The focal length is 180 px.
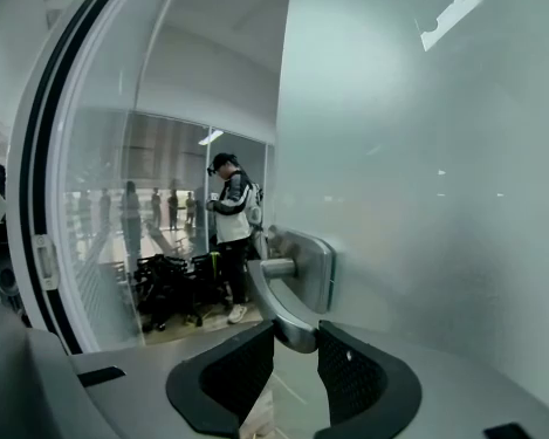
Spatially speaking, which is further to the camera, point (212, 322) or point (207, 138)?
point (207, 138)

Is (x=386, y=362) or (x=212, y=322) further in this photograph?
(x=212, y=322)

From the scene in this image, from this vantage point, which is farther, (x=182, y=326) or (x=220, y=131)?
(x=220, y=131)

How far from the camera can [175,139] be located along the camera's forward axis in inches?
87.29

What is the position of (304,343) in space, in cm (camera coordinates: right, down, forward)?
(1.7, 7.4, 9.0)

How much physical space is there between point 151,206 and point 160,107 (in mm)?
1320

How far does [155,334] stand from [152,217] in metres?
1.474

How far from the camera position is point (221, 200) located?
1.411 m

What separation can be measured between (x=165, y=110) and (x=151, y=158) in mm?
674

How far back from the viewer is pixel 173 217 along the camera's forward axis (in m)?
2.287

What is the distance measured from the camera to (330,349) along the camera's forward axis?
76 mm

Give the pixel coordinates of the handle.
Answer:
[281,311]

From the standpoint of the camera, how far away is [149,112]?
1888mm

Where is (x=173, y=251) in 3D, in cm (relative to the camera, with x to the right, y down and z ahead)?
(-141.2, 41.9, 228.6)

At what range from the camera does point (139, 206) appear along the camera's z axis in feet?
6.476

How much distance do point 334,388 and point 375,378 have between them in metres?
0.032

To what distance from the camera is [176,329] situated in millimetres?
1247

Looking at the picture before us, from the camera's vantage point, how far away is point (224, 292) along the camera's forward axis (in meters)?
1.801

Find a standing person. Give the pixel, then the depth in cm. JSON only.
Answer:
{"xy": [231, 233], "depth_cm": 143.9}
